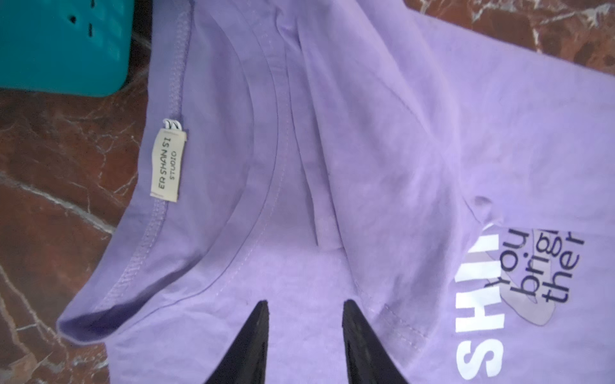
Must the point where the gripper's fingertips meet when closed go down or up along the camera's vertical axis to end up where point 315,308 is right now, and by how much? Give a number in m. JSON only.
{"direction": "down", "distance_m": 0.020}

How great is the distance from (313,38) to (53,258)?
19.7 cm

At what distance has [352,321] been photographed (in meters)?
0.079

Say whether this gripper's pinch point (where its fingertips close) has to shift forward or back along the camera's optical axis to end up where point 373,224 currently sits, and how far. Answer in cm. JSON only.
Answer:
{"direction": "forward", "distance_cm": 3.2}

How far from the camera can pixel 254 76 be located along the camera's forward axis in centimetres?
12.8

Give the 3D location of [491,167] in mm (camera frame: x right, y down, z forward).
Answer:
(113, -14, 131)

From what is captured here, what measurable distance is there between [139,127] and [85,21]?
5.0cm

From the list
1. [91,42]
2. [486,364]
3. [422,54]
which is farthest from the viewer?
[486,364]

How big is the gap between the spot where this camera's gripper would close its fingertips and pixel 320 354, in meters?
0.070

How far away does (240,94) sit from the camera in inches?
5.06

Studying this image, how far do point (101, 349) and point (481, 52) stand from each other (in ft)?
0.956

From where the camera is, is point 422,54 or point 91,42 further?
point 422,54

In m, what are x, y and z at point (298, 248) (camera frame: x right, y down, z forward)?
(-0.005, 0.034, 0.137)

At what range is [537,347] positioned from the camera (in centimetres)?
14.7

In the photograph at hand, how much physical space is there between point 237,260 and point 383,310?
3.66 inches

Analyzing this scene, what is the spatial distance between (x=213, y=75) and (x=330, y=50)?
0.228ft

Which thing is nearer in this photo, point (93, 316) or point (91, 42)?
point (91, 42)

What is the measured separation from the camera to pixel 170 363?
0.139 meters

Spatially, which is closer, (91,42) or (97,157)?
(91,42)

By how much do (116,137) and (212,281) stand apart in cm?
9.9

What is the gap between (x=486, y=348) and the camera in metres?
0.147

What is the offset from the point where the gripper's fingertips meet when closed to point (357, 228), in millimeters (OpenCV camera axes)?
(31, -30, 34)

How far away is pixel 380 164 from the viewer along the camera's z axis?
12.2 centimetres

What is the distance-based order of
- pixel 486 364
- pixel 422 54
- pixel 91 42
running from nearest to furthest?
1. pixel 91 42
2. pixel 422 54
3. pixel 486 364

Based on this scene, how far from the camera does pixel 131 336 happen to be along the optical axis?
137 millimetres

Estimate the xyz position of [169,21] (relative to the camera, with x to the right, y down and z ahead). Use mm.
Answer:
(-79, -92, 124)

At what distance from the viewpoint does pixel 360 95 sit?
11.6cm
